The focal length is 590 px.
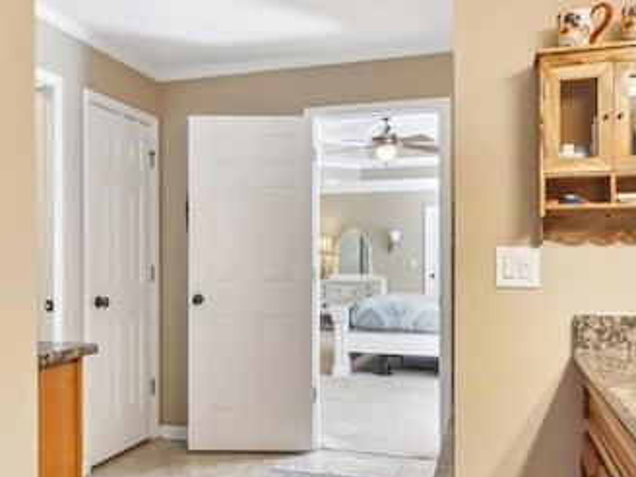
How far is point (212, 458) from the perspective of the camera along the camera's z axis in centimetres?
344

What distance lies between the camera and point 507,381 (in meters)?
1.78

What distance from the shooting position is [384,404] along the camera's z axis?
4.86 metres

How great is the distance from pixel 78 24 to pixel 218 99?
96 cm

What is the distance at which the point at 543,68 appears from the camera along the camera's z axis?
5.67ft

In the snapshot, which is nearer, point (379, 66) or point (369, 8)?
point (369, 8)

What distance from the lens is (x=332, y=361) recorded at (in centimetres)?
673

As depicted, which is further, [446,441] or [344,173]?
[344,173]

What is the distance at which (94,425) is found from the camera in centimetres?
326

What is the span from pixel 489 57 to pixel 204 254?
228cm

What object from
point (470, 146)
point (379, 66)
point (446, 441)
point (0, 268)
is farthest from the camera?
point (379, 66)

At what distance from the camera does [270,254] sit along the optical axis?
363 cm

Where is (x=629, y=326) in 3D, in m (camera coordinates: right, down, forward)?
(0.90, 0.26, 1.71)

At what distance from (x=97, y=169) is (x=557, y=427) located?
2.79 meters

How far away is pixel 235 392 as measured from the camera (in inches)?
140

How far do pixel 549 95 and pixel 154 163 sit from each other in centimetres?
285

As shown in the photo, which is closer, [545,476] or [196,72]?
[545,476]

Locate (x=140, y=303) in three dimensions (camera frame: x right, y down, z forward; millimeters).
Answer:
(-1141, 424, 3767)

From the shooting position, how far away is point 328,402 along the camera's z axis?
493 cm

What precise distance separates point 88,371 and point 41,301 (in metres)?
0.47

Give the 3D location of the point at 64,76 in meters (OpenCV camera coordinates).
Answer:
(-1.37, -0.87, 3.28)

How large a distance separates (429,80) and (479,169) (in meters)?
1.93

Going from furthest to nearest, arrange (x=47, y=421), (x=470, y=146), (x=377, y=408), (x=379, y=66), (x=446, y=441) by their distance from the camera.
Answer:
(x=377, y=408) → (x=379, y=66) → (x=446, y=441) → (x=470, y=146) → (x=47, y=421)
